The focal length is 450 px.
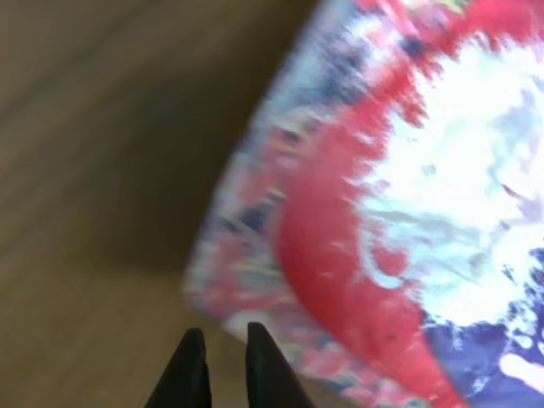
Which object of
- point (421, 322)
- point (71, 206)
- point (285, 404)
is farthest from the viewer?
point (71, 206)

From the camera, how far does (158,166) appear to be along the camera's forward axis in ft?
0.622

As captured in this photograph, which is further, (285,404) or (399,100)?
(399,100)

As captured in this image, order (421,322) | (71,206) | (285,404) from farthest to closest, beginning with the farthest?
(71,206) → (421,322) → (285,404)

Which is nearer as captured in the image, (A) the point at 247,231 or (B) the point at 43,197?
(A) the point at 247,231

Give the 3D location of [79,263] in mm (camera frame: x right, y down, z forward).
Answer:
(-81, 25, 181)

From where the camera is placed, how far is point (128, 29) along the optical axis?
0.204m

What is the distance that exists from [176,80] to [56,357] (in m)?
0.129

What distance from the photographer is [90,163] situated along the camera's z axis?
19.0 centimetres

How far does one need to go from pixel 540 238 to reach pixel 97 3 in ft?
0.666

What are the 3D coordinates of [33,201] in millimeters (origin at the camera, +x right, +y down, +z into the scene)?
(-105, -1, 187)

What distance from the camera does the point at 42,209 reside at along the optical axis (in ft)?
0.611

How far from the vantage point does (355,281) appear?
121 millimetres

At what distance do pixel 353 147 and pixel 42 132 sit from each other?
5.68 inches

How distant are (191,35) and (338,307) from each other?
0.469ft

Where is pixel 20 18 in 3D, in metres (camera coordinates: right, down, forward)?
(-0.124, -0.092, 0.206)

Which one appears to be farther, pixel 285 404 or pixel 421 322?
pixel 421 322

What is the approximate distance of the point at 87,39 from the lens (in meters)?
0.203

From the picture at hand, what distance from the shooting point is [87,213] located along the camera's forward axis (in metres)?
0.186

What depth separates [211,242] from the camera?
128 millimetres

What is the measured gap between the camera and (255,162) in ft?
0.434

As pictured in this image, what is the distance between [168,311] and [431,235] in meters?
0.105

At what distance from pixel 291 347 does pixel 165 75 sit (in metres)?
0.133
